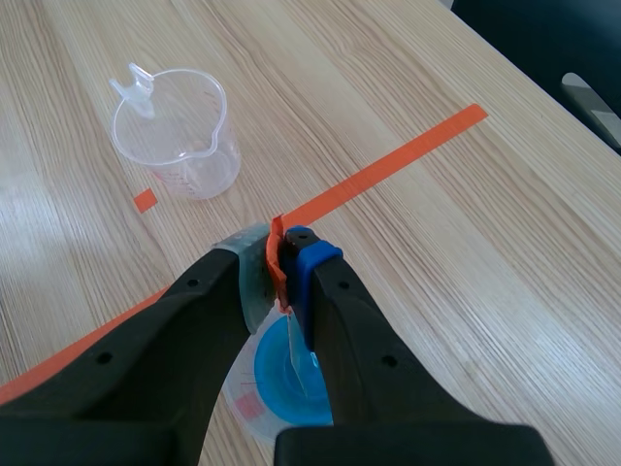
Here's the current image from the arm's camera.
Input: Give me the range from the camera to the surface at (341, 369). In centimeters, please.
Output: 7.6
Input: Looking at this photo, would you say the surface at (338, 370) is nearer to the camera than the surface at (48, 203)? Answer yes or no.
Output: yes
Input: Give the depth of the surface at (517, 87) relative to the camera. In centimeters, please.
Output: 37.6
